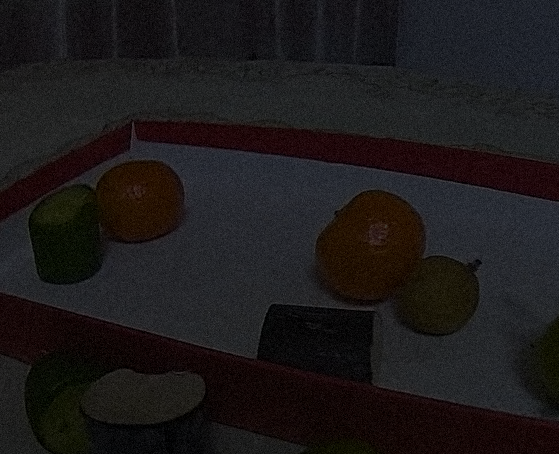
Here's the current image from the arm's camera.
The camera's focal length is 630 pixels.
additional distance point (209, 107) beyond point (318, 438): 36.5 centimetres
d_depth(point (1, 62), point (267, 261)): 70.5 centimetres
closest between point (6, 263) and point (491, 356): point (491, 356)
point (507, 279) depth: 26.6 centimetres
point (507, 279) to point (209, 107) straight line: 34.4 centimetres
